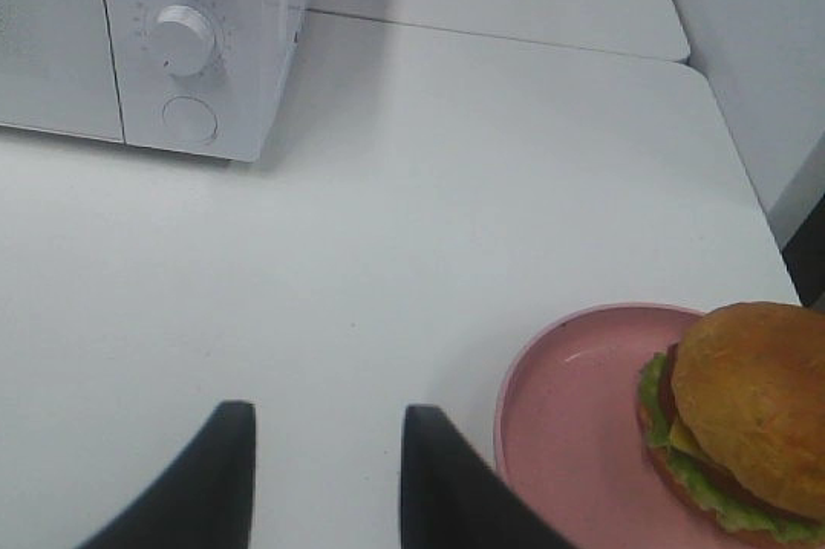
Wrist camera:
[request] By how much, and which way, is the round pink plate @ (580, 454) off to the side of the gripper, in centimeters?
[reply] 13 centimeters right to line up with the round pink plate @ (580, 454).
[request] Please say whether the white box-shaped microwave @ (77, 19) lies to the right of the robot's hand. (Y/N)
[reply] N
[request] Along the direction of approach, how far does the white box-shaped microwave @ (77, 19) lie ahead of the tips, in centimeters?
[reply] Something like 37 centimeters.
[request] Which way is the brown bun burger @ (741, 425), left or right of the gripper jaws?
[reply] The answer is right.
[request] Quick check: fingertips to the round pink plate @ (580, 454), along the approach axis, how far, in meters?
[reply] About 0.22 meters, forward only.
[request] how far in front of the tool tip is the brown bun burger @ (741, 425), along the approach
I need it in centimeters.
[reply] That'd be 17 centimeters.
